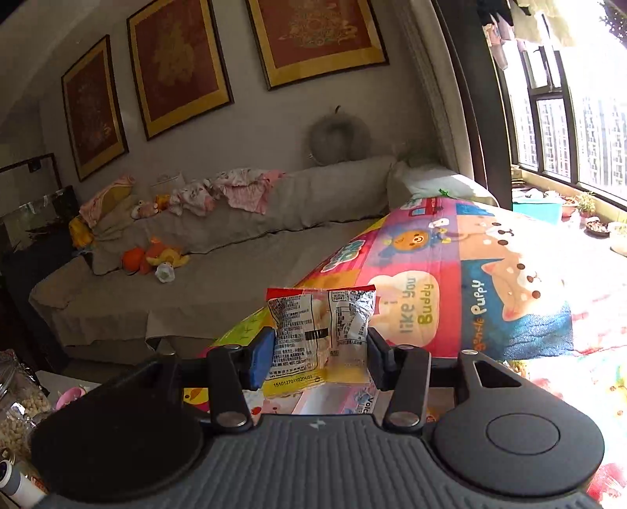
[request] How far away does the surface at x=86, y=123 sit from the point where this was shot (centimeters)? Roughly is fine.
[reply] about 158cm
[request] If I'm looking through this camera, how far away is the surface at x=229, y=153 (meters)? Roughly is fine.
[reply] about 1.59m
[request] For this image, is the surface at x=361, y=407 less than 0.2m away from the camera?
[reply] no
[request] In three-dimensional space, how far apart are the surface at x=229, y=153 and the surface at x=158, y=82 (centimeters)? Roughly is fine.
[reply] about 77cm
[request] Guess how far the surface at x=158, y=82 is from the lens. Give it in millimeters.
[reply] about 1436mm
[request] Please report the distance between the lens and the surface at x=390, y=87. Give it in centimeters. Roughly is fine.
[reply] about 133cm
